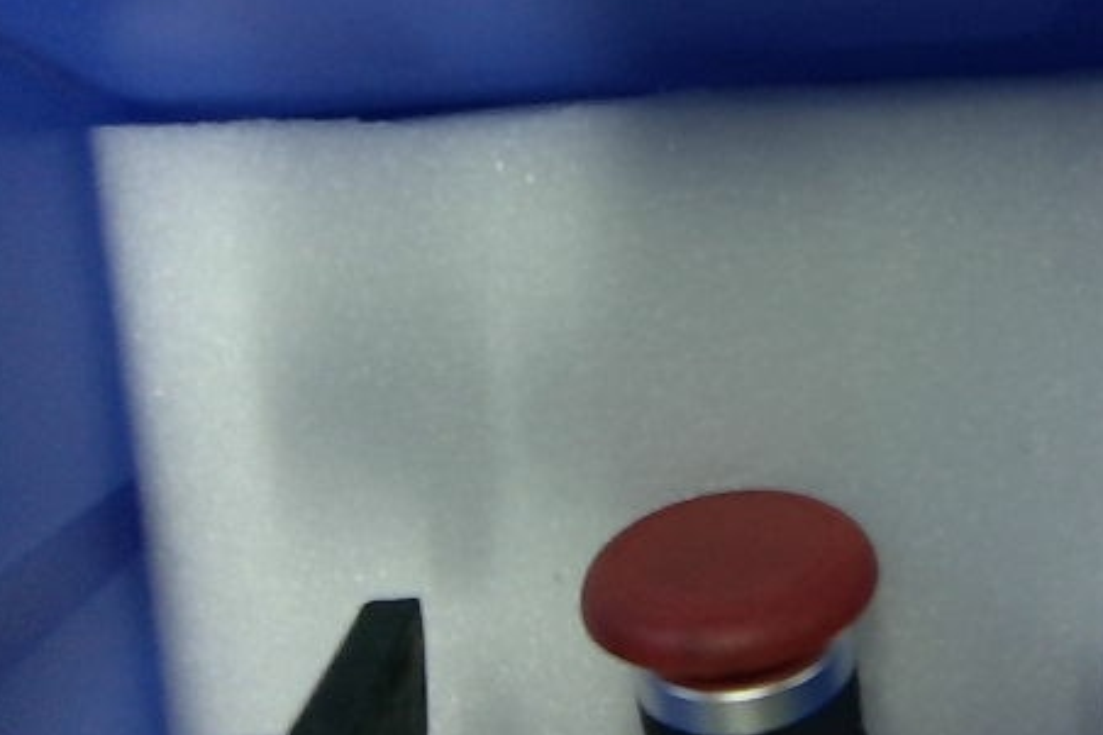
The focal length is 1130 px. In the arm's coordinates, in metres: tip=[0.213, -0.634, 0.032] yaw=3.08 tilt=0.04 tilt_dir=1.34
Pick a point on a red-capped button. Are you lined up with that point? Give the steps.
Red-capped button: pixel (733, 584)
Going straight down, the gripper lands at: (779, 619)
Gap right in the picture ≈ -0.006 m
Gap up in the picture ≈ 0.004 m
Picture right, in the arm's axes = (cos(yaw), sin(yaw)) = (cos(3.08), sin(3.08)) = (-0.998, 0.062)
Picture up, in the arm's axes = (-sin(yaw), cos(yaw)) = (-0.062, -0.998)
Move = gap right × picture right + gap up × picture up = -0.006 × (-0.998, 0.062) + 0.004 × (-0.062, -0.998) = (0.006, -0.004) m
Target = tip + move = (0.213, -0.634) + (0.006, -0.004) = (0.219, -0.638) m
Distance to move = √(0.006² + (-0.004)²) = 0.007 m
Lined up (within 0.02 m)? 0.007 < 0.02, so yes
